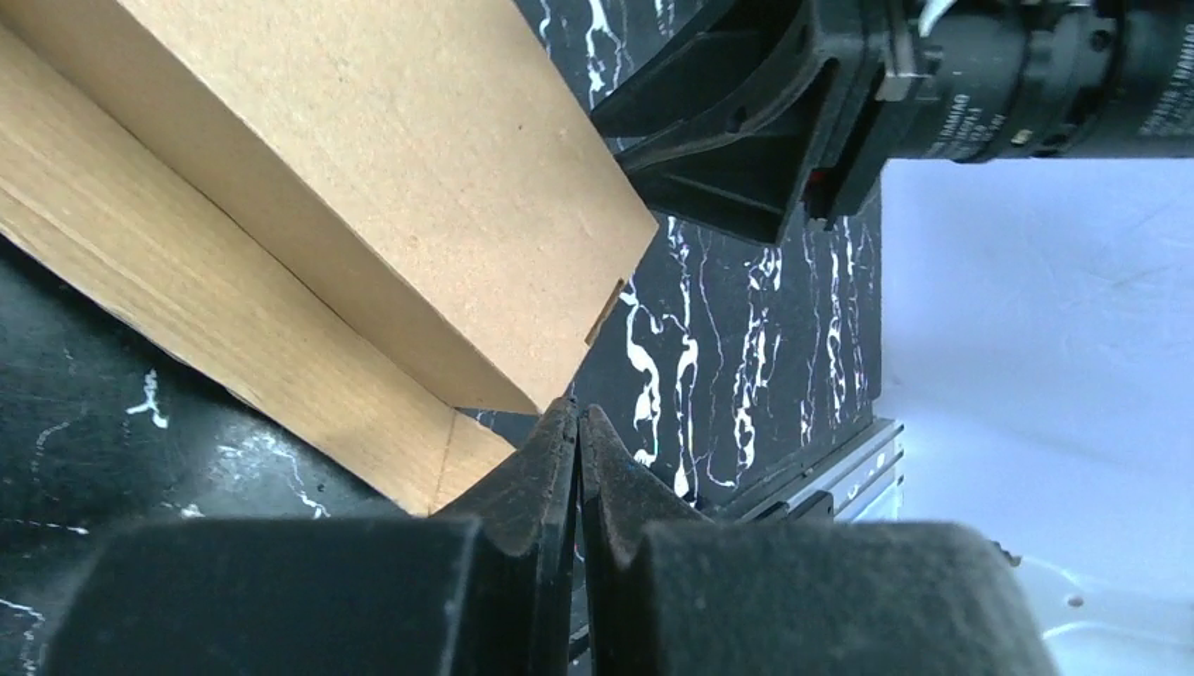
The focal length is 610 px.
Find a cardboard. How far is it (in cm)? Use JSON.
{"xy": [110, 218], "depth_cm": 15.5}
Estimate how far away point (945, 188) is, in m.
0.569
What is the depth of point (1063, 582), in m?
0.565
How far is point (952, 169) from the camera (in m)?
0.562
